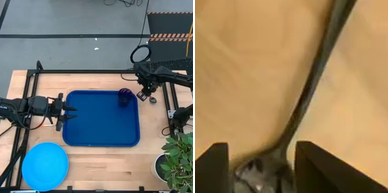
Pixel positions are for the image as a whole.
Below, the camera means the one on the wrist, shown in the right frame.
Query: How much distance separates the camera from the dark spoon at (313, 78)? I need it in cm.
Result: 17.1
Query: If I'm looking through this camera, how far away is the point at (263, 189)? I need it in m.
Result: 0.180
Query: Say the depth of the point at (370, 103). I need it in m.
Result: 0.185
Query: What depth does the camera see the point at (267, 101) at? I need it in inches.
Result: 6.7
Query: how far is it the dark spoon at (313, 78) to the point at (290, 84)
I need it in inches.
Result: 0.4
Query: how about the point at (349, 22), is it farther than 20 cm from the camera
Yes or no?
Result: no
